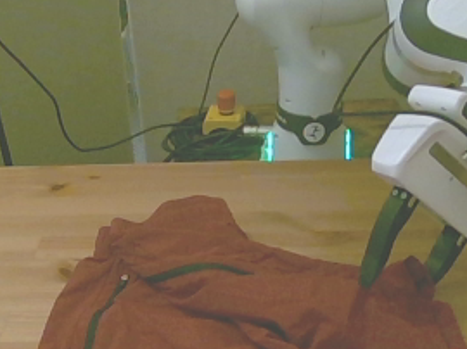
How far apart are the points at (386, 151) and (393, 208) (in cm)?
5.8
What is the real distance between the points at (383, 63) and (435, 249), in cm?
23.5
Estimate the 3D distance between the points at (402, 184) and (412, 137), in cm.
5.0
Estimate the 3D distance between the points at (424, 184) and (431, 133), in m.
0.051
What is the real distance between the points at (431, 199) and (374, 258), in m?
0.080
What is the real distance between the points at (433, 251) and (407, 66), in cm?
20.1
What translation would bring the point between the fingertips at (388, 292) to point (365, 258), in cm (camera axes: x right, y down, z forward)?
-2.9, -3.7, -2.4
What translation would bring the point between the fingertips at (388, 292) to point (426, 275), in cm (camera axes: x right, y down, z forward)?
4.6, -1.6, 2.2
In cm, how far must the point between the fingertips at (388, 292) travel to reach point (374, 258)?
5.5
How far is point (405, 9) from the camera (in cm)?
67.1
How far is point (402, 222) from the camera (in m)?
0.652
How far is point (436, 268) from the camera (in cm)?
70.4
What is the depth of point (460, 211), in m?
0.681
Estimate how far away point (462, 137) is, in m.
0.636
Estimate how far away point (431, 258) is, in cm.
71.4
